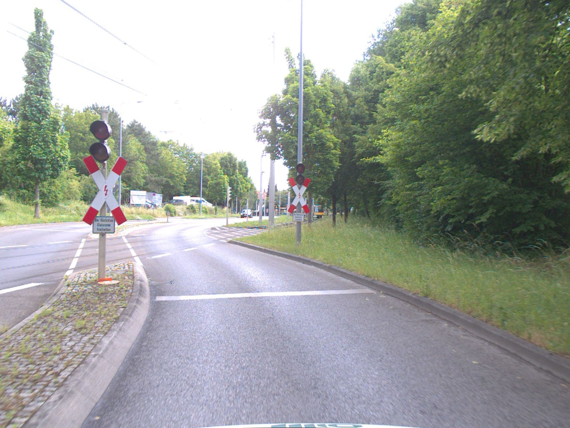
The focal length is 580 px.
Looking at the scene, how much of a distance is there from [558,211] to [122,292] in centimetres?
1188

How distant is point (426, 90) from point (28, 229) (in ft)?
76.3

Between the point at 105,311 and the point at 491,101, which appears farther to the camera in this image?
the point at 491,101

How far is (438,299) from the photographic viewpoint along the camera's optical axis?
8.81 m

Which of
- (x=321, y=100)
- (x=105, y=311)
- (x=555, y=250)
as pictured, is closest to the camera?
(x=105, y=311)

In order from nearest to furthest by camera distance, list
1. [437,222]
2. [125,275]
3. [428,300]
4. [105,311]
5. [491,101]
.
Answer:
[105,311], [428,300], [491,101], [125,275], [437,222]

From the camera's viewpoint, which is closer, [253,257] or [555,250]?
[555,250]

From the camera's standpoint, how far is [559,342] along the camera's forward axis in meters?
5.79

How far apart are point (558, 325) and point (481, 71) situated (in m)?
3.46

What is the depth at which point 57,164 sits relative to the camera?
3831 cm

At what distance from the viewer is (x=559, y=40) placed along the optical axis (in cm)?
646

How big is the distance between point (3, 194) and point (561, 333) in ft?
162

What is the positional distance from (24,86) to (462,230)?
30440 mm

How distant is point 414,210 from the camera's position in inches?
863

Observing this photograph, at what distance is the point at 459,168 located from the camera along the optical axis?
52.9ft

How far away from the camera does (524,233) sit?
656 inches

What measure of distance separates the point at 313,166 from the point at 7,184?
30.9m

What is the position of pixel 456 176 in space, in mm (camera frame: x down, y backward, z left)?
(-952, -15427, -4612)

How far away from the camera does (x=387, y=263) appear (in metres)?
13.6

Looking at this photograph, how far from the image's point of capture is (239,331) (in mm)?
7345

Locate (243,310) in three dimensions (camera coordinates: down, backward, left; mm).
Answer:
(1395, -8792, 636)

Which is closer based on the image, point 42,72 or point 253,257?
point 253,257

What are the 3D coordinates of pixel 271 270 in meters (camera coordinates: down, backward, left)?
(1.35, -14.43, 0.32)
